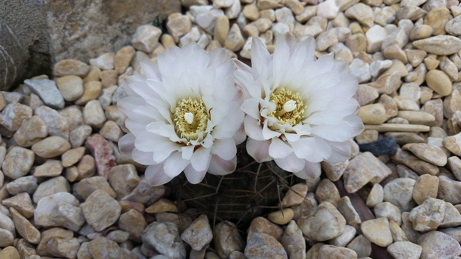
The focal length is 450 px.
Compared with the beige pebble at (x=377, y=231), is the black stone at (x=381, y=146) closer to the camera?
no
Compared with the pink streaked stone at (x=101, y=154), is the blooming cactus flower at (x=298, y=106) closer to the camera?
yes
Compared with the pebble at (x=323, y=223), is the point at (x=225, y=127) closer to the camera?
yes
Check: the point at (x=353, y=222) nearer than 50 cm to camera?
yes
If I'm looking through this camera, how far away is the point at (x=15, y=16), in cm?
24.8
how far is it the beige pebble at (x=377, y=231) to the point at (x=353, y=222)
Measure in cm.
1.3
